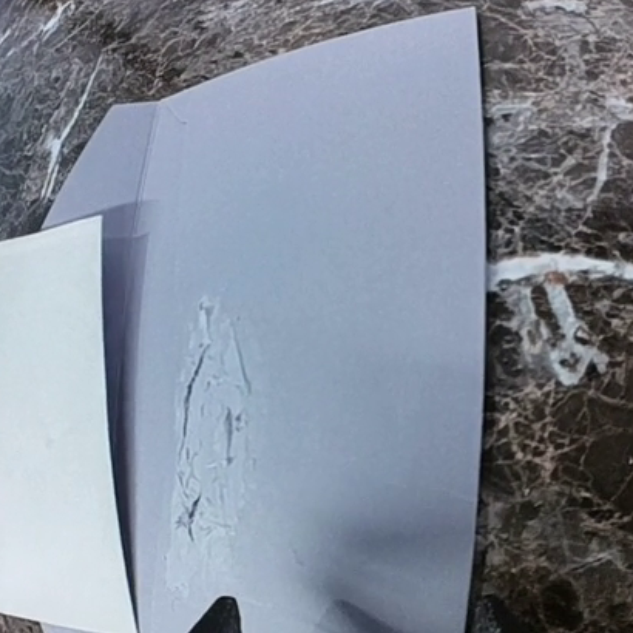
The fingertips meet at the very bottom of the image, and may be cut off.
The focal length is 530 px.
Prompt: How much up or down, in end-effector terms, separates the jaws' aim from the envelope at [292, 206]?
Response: 6.5 cm up

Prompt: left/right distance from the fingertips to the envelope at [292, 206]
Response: 1.6 cm left

